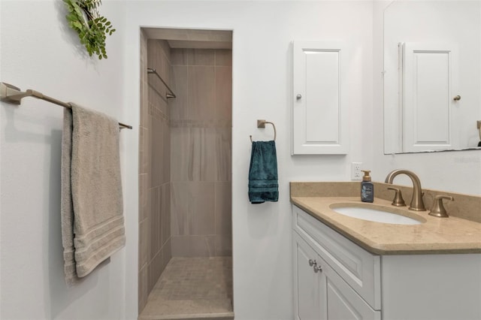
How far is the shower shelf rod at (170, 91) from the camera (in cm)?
198.5
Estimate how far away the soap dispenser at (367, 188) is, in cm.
125.5
